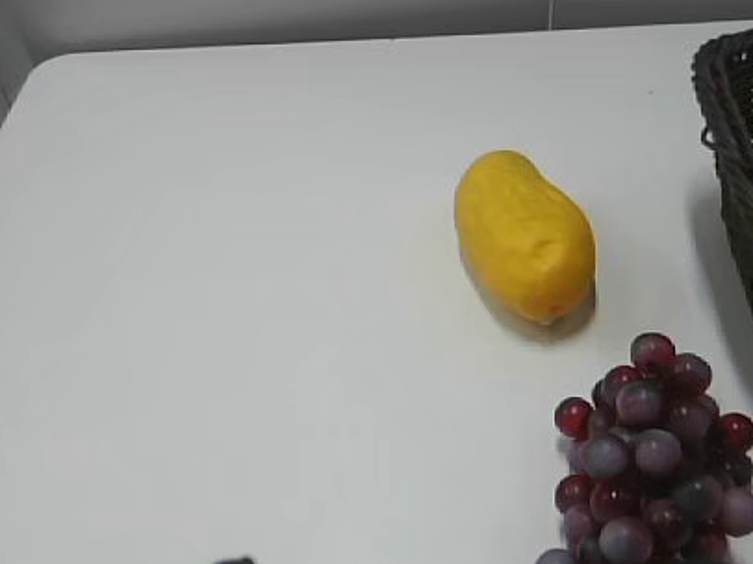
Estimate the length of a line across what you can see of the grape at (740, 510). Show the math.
Actual size ≈ 1.7 cm
Edges: (740, 488), (740, 535)
Apparent size = 535 - 488 = 47 px
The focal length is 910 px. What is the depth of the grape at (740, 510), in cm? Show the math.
Depth = focal length × actual size / apparent size = 910 × 1.7 / 47 = 32.9 cm
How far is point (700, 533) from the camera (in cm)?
34.0
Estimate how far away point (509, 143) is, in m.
0.58
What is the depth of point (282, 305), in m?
0.49
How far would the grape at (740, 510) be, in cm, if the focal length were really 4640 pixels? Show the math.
Depth = focal length × actual size / apparent size = 4640 × 1.7 / 47 = 167.8 cm
